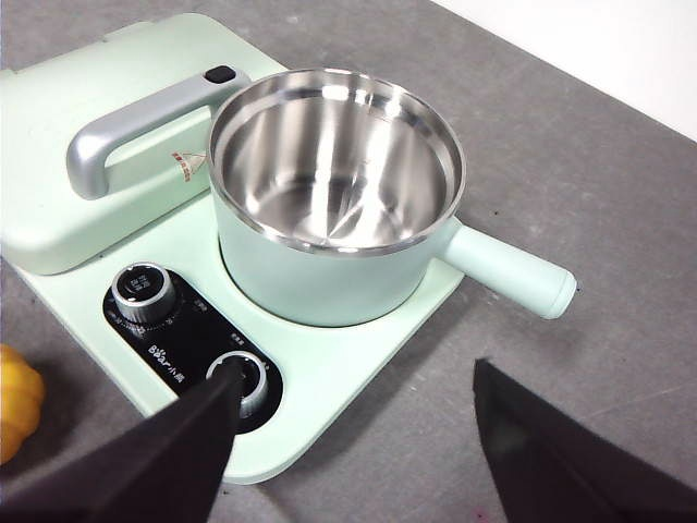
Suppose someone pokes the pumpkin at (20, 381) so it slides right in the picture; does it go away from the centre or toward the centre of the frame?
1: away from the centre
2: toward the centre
2
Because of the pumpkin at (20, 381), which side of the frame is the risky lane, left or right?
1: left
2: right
1
